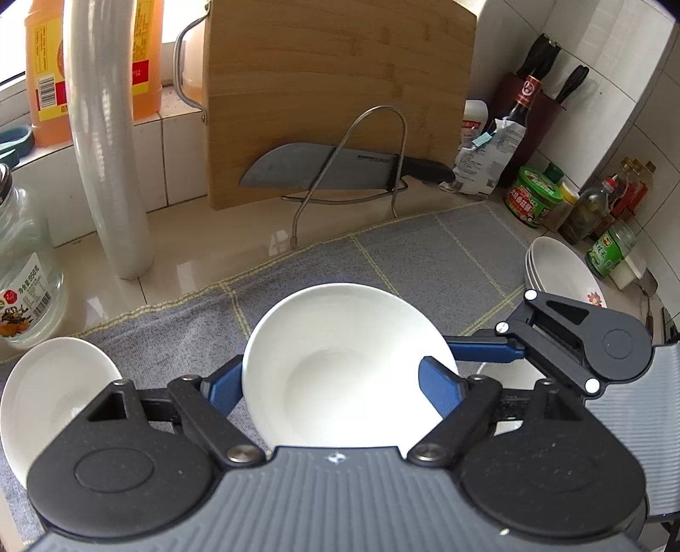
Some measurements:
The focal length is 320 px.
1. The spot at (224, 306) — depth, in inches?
About 10.0 inches.
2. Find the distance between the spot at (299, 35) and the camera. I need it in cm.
About 19.9 centimeters.
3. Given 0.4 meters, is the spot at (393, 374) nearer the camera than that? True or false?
True.
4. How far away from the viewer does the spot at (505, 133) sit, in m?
About 0.420 meters.
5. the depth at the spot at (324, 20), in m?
About 0.200 meters.
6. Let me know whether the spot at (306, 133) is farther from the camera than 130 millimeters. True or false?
True.
